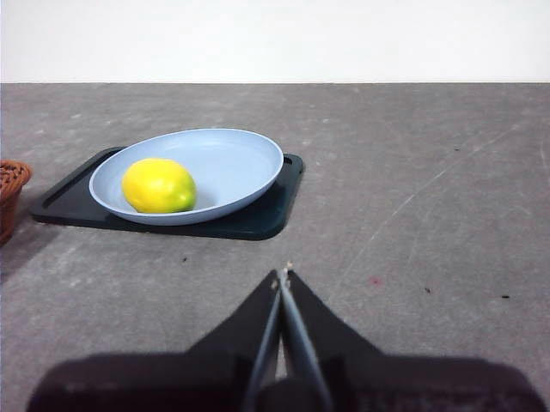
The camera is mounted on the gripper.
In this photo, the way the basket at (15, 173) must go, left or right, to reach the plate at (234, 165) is right.
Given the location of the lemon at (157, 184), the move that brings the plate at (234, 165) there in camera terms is 5 centimeters to the left, 3 centimeters down and 12 centimeters back.
